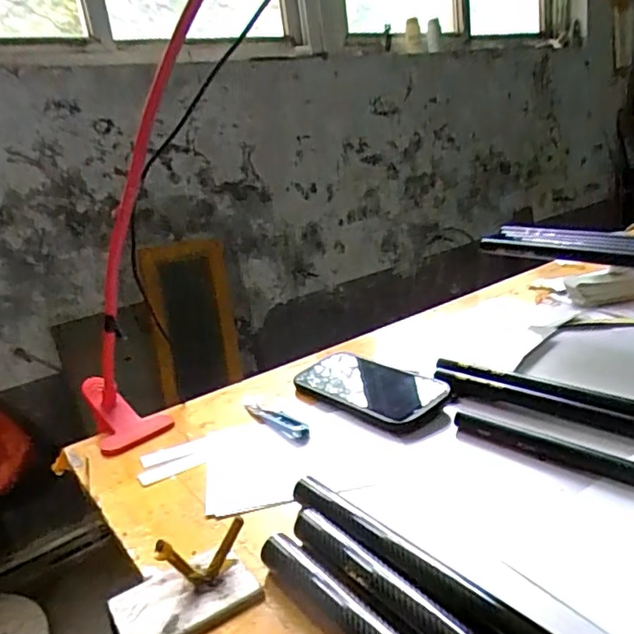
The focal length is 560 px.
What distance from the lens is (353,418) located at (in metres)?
0.526

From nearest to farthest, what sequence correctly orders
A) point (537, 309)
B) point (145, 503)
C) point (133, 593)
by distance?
point (133, 593) → point (145, 503) → point (537, 309)

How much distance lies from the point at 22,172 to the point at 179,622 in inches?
50.60

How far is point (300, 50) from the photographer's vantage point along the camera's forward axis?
5.346ft

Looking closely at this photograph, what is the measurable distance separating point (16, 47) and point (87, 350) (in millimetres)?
753

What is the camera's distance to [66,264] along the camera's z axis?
140.8cm

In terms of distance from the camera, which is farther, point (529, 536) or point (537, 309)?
point (537, 309)

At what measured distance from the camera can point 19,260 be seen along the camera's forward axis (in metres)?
1.347

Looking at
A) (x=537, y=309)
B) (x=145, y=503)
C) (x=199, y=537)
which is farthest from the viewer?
(x=537, y=309)

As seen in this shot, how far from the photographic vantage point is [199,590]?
1.132 ft

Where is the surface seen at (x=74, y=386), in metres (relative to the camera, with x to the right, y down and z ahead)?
(-0.620, 0.178, 1.443)

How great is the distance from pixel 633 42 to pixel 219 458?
2589 mm

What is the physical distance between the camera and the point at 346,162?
1.818m

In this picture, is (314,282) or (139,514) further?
(314,282)

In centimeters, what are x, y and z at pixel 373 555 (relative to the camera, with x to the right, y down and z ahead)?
(3.4, 14.3, 33.8)

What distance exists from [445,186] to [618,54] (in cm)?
100.7

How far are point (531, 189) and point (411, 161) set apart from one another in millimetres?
600

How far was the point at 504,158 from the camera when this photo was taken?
211.4cm

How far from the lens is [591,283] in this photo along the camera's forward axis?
0.747 meters

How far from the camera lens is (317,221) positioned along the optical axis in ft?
5.885

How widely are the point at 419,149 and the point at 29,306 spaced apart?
4.340 ft

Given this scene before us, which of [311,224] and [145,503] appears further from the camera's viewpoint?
[311,224]

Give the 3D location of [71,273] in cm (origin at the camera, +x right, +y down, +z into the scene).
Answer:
(-61.9, -10.9, 142.3)
